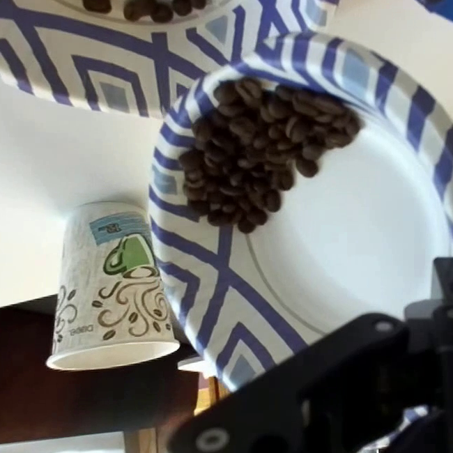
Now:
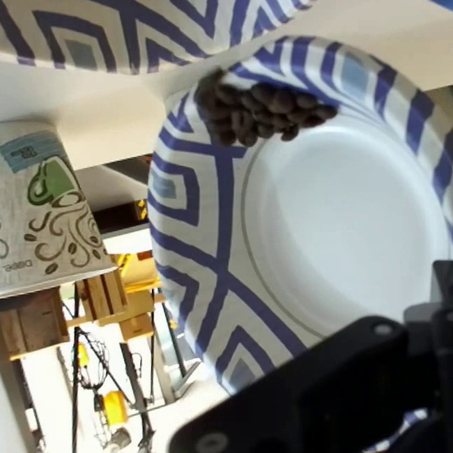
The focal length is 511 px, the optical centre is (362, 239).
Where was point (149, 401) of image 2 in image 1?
out of view
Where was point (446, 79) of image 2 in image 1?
out of view
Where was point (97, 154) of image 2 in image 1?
hidden
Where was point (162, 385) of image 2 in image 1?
out of view
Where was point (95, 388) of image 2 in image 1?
out of view
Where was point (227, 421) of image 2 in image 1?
on the gripper
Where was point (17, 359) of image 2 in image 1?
out of view
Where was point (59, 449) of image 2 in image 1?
out of view
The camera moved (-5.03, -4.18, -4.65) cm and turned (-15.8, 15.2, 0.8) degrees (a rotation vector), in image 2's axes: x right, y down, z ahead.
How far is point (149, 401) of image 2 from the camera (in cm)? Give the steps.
Match in image 1: out of view, so can't triangulate
Depth by eye: about 475.1 cm
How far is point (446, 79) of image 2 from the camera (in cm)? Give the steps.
Match in image 1: out of view, so can't triangulate
Depth by eye: about 54.8 cm
